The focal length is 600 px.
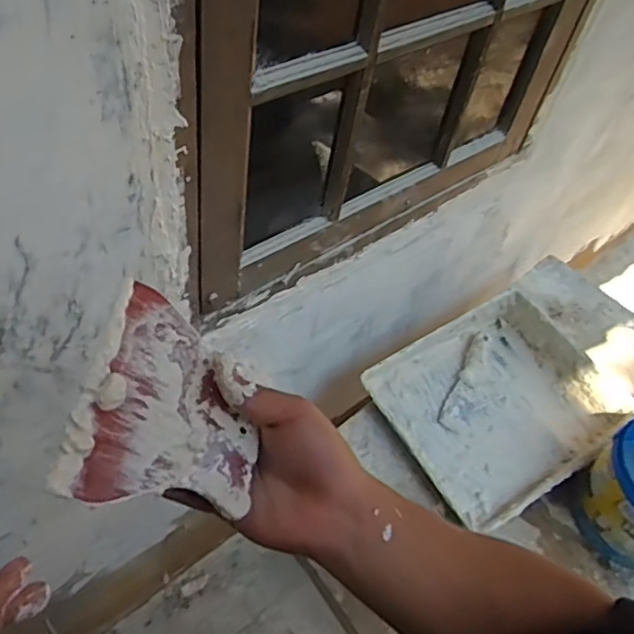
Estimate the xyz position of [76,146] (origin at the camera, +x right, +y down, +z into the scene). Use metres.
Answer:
(-0.175, -0.124, 0.417)

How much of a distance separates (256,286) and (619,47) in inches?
30.65

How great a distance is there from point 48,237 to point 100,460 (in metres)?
0.24

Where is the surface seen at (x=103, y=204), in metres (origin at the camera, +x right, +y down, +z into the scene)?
(-0.174, -0.092, 0.473)

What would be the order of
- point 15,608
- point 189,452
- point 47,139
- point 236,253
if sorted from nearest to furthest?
point 15,608 < point 189,452 < point 47,139 < point 236,253

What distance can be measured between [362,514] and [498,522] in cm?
60.3

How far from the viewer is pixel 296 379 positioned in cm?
97.1

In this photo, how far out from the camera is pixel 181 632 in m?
1.24

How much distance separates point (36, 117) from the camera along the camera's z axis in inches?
15.00

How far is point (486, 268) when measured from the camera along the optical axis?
4.186 ft

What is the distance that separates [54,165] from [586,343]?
110.5 cm

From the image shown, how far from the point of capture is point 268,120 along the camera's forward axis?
1.42 m

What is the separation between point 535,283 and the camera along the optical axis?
1.22 meters

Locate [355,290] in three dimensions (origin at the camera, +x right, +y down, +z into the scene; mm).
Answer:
(58, -44, 939)

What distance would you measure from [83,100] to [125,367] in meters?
0.20

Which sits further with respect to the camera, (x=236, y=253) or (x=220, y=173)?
(x=236, y=253)

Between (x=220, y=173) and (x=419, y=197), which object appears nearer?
(x=220, y=173)

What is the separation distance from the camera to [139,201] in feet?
1.64

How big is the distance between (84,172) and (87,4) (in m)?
0.12

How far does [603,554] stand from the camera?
930 mm

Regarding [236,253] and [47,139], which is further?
[236,253]

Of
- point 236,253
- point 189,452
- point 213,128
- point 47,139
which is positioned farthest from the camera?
point 236,253

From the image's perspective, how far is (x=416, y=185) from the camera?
32.57 inches
